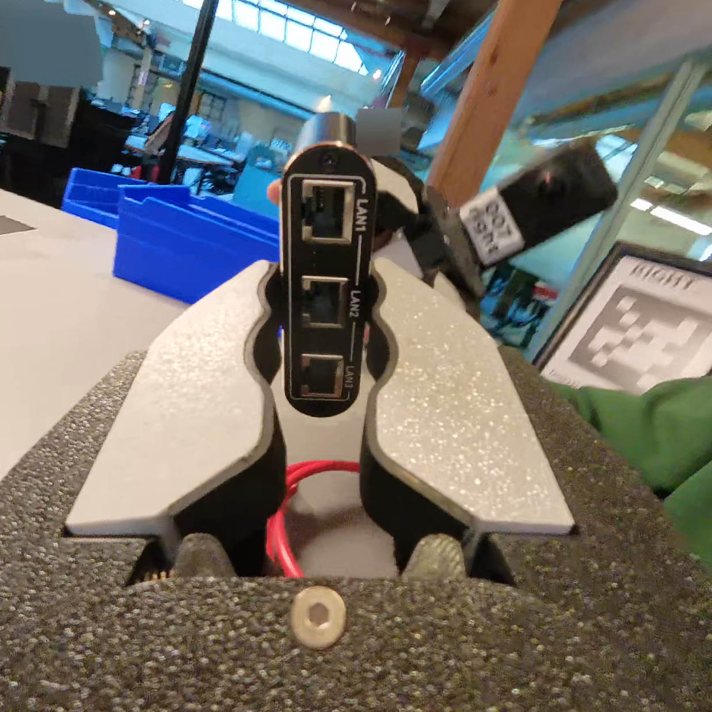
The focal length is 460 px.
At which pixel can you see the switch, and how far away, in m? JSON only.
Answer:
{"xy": [322, 283], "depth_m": 0.113}

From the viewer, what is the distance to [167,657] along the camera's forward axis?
0.161 feet

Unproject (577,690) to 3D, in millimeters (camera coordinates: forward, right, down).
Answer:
(51, 21, 31)

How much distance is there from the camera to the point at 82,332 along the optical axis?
36.7 centimetres

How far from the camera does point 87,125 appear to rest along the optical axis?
180.2cm

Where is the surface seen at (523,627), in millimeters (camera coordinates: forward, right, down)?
(54, 17, 28)

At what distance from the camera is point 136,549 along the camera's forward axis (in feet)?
0.200

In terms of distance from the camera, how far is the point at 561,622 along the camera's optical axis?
55 mm

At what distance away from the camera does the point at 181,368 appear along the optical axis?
0.284 ft

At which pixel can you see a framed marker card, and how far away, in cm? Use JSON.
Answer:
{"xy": [665, 324], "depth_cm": 71.6}

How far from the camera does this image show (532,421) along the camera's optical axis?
8.2 cm

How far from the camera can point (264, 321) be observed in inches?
3.91
